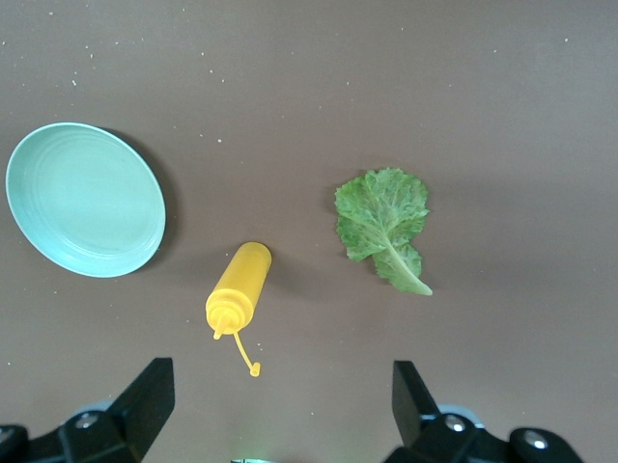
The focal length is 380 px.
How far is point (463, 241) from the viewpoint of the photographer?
476 millimetres

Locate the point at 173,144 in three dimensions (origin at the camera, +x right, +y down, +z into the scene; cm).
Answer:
(-16.8, -10.8, 45.2)

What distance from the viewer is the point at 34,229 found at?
48.2 cm

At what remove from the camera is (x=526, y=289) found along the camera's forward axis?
0.495 meters

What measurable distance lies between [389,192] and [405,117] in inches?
3.45

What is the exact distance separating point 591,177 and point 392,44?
0.284 meters

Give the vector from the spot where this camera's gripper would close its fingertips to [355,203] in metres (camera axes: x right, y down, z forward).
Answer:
(0.064, -0.096, 0.283)

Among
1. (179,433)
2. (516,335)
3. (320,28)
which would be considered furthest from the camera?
(179,433)

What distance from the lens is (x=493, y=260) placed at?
48.3cm

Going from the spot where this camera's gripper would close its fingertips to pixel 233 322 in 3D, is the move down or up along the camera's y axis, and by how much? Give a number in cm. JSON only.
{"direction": "down", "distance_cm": 2.6}

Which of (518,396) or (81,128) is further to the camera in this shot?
(518,396)

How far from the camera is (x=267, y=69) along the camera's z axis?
41.7cm

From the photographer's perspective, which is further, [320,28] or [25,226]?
[25,226]

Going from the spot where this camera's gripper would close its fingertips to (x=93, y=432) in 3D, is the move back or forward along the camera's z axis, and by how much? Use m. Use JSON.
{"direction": "back", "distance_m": 0.063}

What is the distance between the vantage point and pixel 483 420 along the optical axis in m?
0.578

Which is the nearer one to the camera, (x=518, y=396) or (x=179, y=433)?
(x=518, y=396)

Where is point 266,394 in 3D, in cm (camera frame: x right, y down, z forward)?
(-7.1, 25.2, 58.3)

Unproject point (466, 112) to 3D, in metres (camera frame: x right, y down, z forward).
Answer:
(0.176, -0.137, 0.422)

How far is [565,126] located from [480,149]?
9.5cm

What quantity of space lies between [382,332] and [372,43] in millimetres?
371

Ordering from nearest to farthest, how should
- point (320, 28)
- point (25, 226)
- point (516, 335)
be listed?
point (320, 28), point (25, 226), point (516, 335)

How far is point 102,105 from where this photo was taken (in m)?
0.440

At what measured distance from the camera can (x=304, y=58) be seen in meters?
0.411

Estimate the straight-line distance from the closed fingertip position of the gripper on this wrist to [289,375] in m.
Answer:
0.433

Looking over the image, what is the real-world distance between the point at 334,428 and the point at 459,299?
0.295 meters

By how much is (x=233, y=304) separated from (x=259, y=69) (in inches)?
10.20

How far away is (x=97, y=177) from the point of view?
468mm
